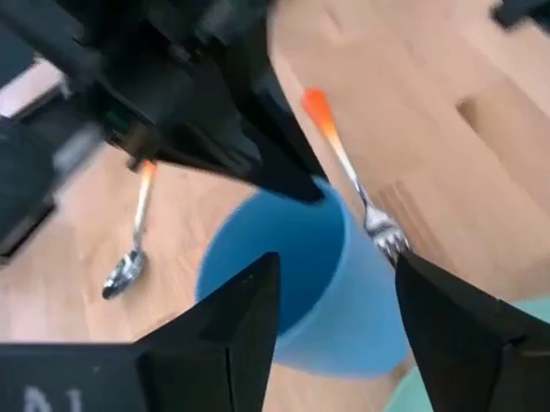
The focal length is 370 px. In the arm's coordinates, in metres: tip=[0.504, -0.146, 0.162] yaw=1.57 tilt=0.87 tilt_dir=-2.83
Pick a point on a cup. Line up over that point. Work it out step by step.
Cup: at (340, 339)
Spot straight below the gripper: (366, 299)
Error right in the image ≈ -0.013 m
Error up in the image ≈ -0.013 m
Image right, in the arm's axes = (cos(yaw), sin(yaw)) = (cos(1.57), sin(1.57)) = (0.001, 1.000)
Image up, in the arm's axes = (-sin(yaw), cos(yaw)) = (-1.000, 0.001)
Move = error right × image right + error up × image up = -0.013 × (0.001, 1.000) + (-0.013) × (-1.000, 0.001) = (0.013, -0.013) m
Target = tip + move = (0.504, -0.146) + (0.013, -0.013) = (0.517, -0.159) m
Length of the move = √(0.013² + (-0.013)²) = 0.018 m
Lined up already (within 0.02 m)? 0.018 < 0.02, so yes
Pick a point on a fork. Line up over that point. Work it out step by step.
Fork: at (384, 229)
Spot straight below the gripper: (366, 299)
Error right in the image ≈ -0.006 m, ignoring height (the point only appears right of the landing spot because of the viewpoint)
Error up in the image ≈ 0.077 m
Image right, in the arm's axes = (cos(yaw), sin(yaw)) = (cos(1.57), sin(1.57)) = (0.001, 1.000)
Image up, in the arm's axes = (-sin(yaw), cos(yaw)) = (-1.000, 0.001)
Move = error right × image right + error up × image up = -0.006 × (0.001, 1.000) + 0.077 × (-1.000, 0.001) = (-0.077, -0.006) m
Target = tip + move = (0.504, -0.146) + (-0.077, -0.006) = (0.427, -0.152) m
Length of the move = √((-0.077)² + (-0.006)²) = 0.077 m
Lined up already (within 0.02 m)? 0.077 ≥ 0.02, so no
